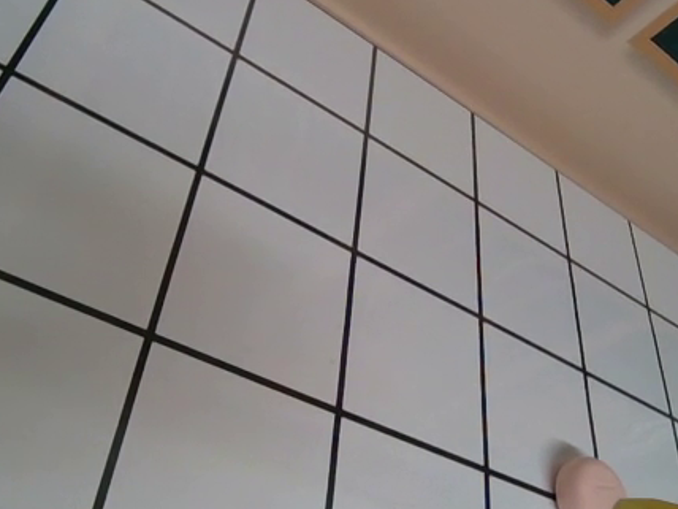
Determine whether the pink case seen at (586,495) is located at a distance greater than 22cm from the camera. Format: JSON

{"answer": true}

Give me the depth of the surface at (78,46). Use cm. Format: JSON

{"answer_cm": 31.6}

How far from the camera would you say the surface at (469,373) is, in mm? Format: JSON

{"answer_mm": 373}

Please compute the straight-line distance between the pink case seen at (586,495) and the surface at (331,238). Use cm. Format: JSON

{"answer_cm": 20.4}

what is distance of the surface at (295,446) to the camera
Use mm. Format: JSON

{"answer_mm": 278}

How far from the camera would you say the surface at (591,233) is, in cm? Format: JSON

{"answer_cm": 55.2}

